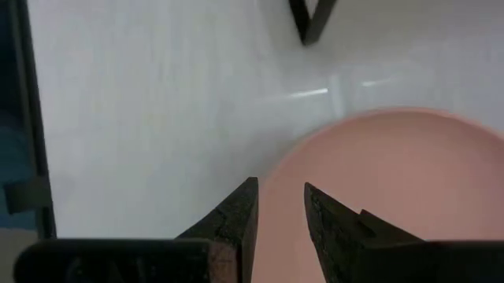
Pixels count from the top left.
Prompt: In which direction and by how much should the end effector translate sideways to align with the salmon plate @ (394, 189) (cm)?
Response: It's 8.5 centimetres right.

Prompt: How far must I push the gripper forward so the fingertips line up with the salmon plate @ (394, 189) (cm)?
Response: 5.4 centimetres.

